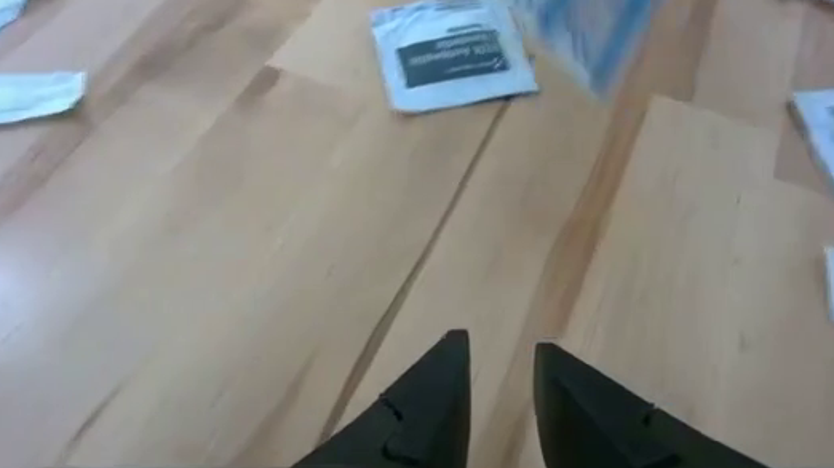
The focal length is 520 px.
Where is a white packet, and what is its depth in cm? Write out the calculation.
Location: (454, 63)
Edge pixels: (380, 64), (520, 38)
Apparent span = sqrt((520 - 380)^2 + (64 - 38)^2) = 142 px
True span: about 5.2 cm
Depth = focal length * true span / apparent span = 520 * 5.2 / 142 = 19.0 cm
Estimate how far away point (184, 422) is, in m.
0.12
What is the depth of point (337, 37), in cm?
19.0
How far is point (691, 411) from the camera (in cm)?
12.7
